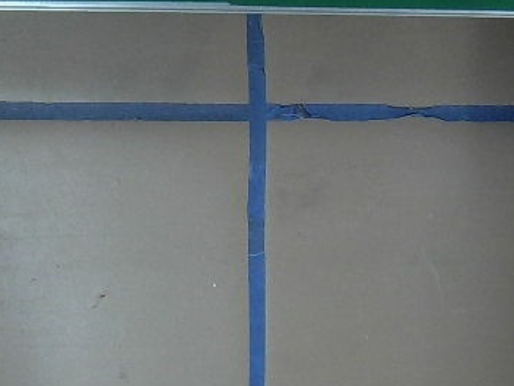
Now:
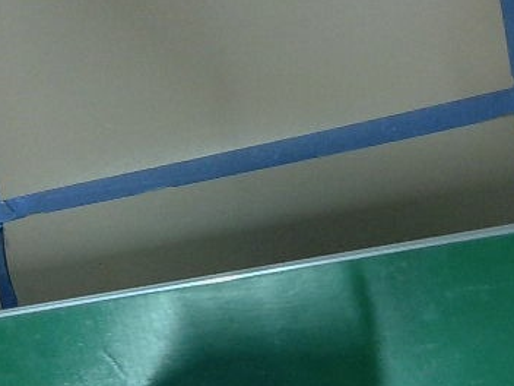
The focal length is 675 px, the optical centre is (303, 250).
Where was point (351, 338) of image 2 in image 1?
out of view
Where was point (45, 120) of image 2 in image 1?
out of view
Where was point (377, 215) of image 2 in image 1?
out of view
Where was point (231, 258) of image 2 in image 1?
out of view
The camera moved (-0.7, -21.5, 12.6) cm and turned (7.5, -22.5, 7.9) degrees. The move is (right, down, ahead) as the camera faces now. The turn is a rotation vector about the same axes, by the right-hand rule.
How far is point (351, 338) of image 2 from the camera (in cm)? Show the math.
Same point in image 1: out of view, so can't triangulate
Depth: about 20.7 cm
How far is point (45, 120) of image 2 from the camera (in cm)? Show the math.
Same point in image 1: out of view, so can't triangulate
Depth: about 30.8 cm
